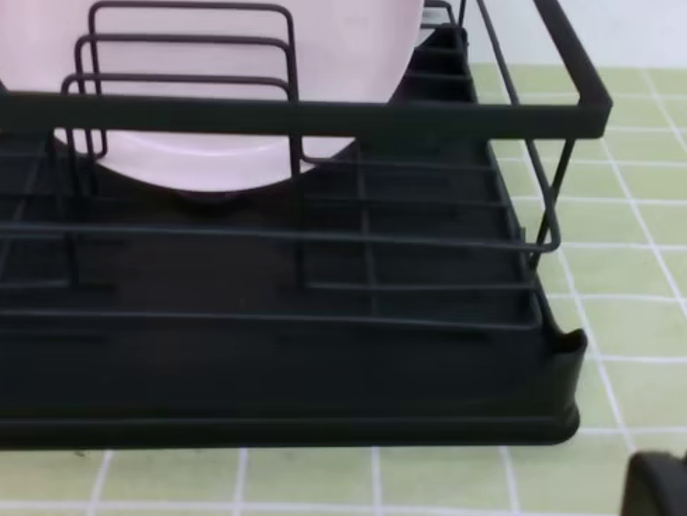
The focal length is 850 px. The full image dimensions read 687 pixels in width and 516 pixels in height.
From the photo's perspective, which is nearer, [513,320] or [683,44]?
[513,320]

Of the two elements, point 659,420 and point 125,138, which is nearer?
point 659,420

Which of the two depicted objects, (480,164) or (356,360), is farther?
(480,164)

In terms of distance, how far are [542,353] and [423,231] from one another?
87 millimetres

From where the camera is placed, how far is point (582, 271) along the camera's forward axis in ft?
1.289

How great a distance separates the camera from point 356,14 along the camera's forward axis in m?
0.361

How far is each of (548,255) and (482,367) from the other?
0.094m

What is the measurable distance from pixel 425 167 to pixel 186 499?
211 mm

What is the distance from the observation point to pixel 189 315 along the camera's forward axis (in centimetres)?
33.6

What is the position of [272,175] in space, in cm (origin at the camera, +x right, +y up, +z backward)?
(-3.2, 3.7, -39.1)

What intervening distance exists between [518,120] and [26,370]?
0.652 ft

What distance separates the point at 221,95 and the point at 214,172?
35 mm

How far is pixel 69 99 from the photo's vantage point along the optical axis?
256mm

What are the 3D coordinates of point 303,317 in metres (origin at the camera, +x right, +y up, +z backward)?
(-0.016, -0.024, -0.336)

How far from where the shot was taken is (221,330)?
339 mm

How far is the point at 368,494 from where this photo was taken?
0.293 meters

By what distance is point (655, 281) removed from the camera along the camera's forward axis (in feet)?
1.280

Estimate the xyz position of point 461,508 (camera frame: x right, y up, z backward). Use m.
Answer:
(0.040, -0.085, -0.291)

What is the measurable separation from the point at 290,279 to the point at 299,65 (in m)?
0.093

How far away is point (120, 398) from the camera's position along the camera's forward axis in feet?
1.015

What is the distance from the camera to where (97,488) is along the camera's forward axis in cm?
29.0

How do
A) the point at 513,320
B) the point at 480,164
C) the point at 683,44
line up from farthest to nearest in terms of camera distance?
the point at 683,44, the point at 480,164, the point at 513,320

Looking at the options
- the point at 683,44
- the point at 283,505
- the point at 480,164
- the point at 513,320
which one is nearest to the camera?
the point at 283,505
